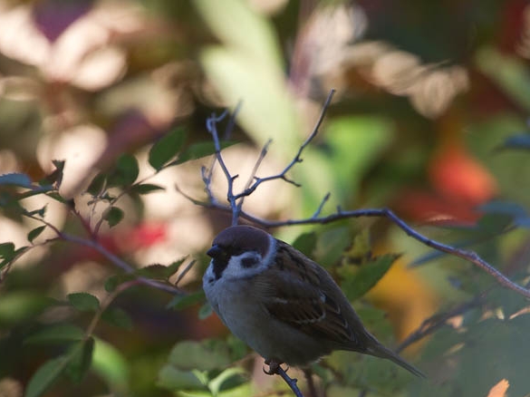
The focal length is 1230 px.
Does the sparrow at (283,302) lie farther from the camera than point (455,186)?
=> no
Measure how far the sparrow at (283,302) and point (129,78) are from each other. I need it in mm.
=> 284 millimetres
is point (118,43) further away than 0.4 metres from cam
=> yes
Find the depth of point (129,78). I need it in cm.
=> 88.1 centimetres
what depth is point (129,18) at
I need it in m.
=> 0.878 metres
